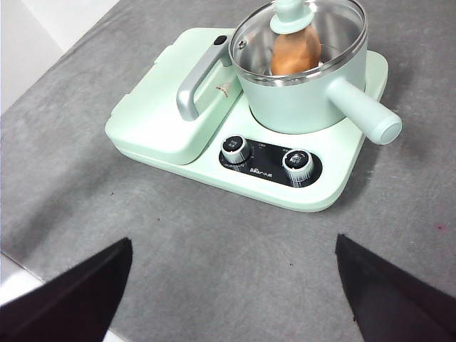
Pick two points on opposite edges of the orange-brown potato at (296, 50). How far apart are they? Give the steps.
Real size ≈ 6.2 cm
Endpoints: (271, 59), (320, 43)
Size in the image = √((320 - 271)² + (59 - 43)²) = 52 px
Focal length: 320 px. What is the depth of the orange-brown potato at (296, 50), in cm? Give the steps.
Distance from the camera = focal length · real size / size in the image = 320 · 6.2 / 52 = 38.2 cm
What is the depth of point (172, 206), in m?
0.460
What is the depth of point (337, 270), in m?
0.345
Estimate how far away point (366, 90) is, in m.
0.405
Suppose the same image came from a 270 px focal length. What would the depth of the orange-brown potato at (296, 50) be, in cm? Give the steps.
Distance from the camera = focal length · real size / size in the image = 270 · 6.2 / 52 = 32.2 cm
